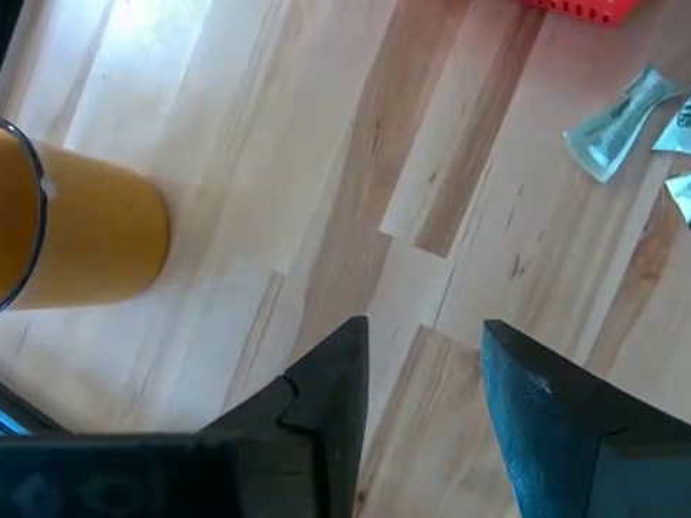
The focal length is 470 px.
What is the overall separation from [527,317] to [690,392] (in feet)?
0.272

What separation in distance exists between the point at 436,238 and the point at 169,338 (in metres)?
0.195

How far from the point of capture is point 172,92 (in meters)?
0.342

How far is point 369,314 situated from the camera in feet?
0.899

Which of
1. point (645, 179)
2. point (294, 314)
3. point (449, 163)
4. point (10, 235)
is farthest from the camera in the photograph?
point (10, 235)

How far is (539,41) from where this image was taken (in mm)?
247

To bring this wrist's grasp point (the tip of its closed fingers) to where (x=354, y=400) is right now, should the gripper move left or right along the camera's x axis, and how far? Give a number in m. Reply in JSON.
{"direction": "left", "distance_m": 0.019}

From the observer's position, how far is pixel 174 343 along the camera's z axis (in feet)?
1.069

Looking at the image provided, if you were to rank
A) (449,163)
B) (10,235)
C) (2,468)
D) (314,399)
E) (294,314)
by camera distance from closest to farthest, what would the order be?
(2,468) → (314,399) → (449,163) → (294,314) → (10,235)

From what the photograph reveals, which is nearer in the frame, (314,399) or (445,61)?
(314,399)

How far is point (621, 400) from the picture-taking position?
64 mm

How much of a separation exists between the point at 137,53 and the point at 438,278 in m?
0.279

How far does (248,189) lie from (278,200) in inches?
0.96

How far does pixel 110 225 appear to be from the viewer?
0.285 m

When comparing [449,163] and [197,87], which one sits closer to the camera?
[449,163]

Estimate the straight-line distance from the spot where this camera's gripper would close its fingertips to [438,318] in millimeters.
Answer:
154

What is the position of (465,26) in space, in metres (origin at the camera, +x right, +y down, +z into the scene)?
(0.070, -0.134, 0.264)

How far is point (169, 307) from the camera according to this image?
0.330m

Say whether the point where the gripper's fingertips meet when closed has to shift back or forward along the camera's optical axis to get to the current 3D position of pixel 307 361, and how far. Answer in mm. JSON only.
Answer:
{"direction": "back", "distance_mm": 25}

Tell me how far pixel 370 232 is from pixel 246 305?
3.74 inches

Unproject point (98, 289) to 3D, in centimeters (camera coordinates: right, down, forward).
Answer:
(-15.0, 1.9, 29.9)

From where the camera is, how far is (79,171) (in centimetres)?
27.9

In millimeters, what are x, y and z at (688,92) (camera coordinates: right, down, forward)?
(170, -83, 215)

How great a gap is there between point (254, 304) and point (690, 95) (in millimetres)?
269

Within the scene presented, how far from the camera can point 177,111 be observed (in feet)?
1.114

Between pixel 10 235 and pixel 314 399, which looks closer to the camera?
pixel 314 399

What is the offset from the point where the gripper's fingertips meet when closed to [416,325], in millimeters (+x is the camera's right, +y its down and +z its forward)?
(20, 18, 155)
